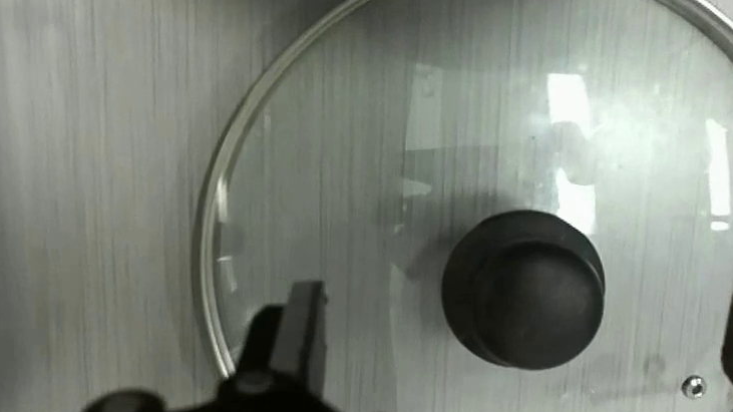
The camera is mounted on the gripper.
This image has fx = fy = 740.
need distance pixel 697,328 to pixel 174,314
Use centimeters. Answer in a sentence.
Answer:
The real-world distance between pixel 697,328 and pixel 174,314 is approximately 22.4 cm.
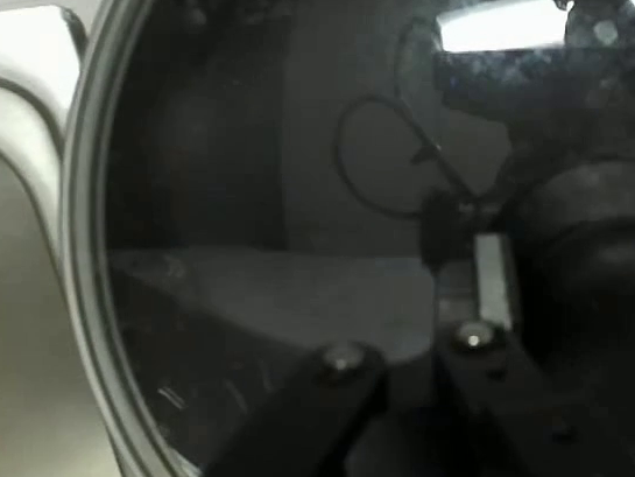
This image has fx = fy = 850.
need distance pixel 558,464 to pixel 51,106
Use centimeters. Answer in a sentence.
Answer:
The real-world distance between pixel 558,464 and pixel 51,106 is approximately 32.3 cm.
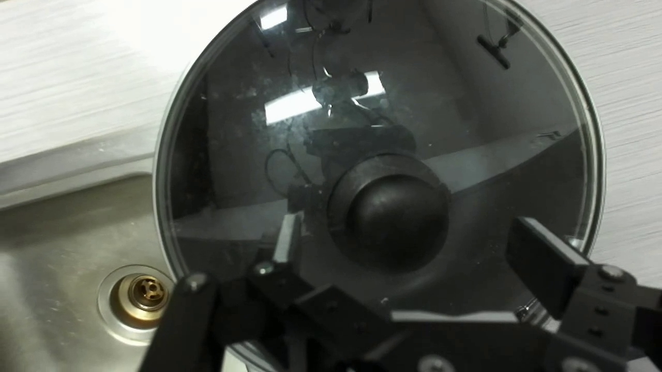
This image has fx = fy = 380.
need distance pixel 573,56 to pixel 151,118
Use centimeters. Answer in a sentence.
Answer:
The real-world distance between pixel 573,56 and pixel 151,118 is approximately 35.0 cm.
